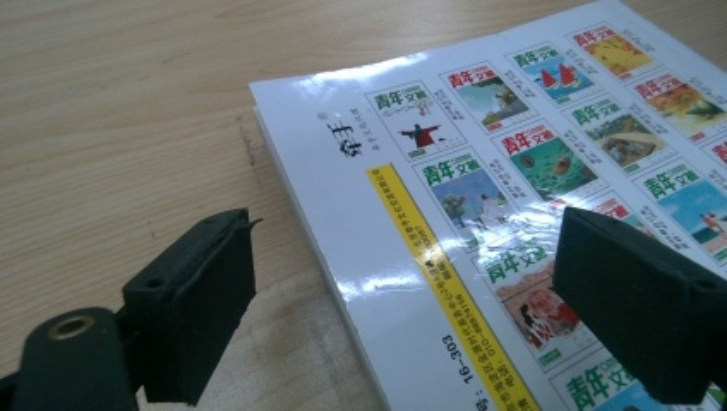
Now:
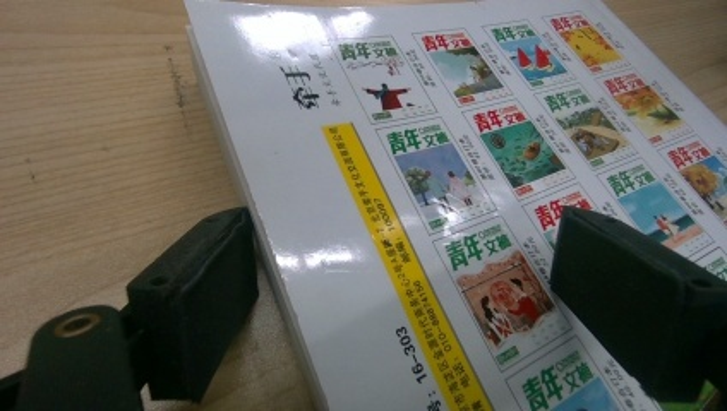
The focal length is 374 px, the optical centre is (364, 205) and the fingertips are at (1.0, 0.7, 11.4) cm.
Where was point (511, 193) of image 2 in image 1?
[544, 207]
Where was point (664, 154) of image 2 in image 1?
[708, 151]
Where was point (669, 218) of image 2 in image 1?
[718, 215]
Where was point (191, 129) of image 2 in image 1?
[262, 183]
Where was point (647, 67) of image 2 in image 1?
[683, 64]
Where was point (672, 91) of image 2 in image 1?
[715, 84]
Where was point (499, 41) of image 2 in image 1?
[522, 67]
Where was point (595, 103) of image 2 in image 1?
[626, 110]
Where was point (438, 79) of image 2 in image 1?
[465, 112]
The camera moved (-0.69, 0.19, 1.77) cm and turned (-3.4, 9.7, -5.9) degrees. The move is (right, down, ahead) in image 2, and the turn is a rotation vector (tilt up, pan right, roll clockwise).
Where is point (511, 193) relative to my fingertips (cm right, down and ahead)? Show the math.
Same point in image 1: (544, 207)
Lens distortion: small
With the camera's turn undone = (544, 207) rotated by (3.4, -9.7, 5.9) degrees = (471, 200)
Parallax in x = 471 - 511 = -40 px
Pixels from centre = 471 - 364 = 107 px
Depth = (focal length · move right - pixels from centre · move ahead) / parallax = (374 · (-0.69) - 107 · 1.77) / (-40) = (-258.06 - 189.39) / (-40) = -447.45 / (-40) = 11.2 cm
Right of the camera = (x - centre x) · depth / focal length = (511 - 364) · 11.2 / 374 = 4.4 cm
Down from the camera = (y - centre y) · depth / focal length = (193 - 205) · 11.2 / 374 = -0.4 cm
From the fingertips = (right, down, depth) - fingertips = (4.4, -0.4, 11.2) - (1.0, 0.7, 11.4) = (3.4, -1.1, -0.2) cm
Between the fingers? maybe
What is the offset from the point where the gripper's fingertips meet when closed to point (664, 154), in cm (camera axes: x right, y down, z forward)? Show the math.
Same point in image 1: (708, 151)
Lens distortion: small
With the camera's turn undone = (708, 151) rotated by (3.4, -9.7, 5.9) degrees = (612, 165)
Parallax in x = 612 - 664 = -52 px
Pixels from centre = 612 - 364 = 248 px
Depth = (focal length · move right - pixels from centre · move ahead) / parallax = (374 · (-0.69) - 248 · 1.77) / (-52) = (-258.06 - 438.96) / (-52) = -697.02 / (-52) = 13.4 cm
Right of the camera ≈ 10.9 cm
Down from the camera ≈ -1.8 cm
From the fingertips = (right, down, depth) - fingertips = (10.9, -1.8, 13.4) - (1.0, 0.7, 11.4) = (9.9, -2.5, 2.0) cm
Between the fingers? no
